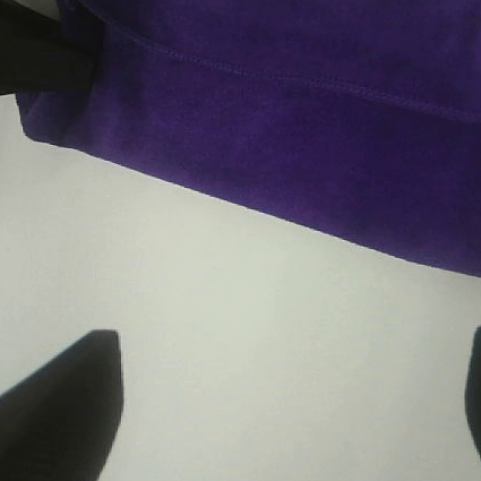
The lateral move that lines the hand up with the towel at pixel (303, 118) is 0.9 centimeters right.
For the fingertips to be even with the towel, the arm must advance 18.4 centimeters.
The up/down offset of the towel from the tool axis, in the end effector's frame, is 2.0 centimeters up.
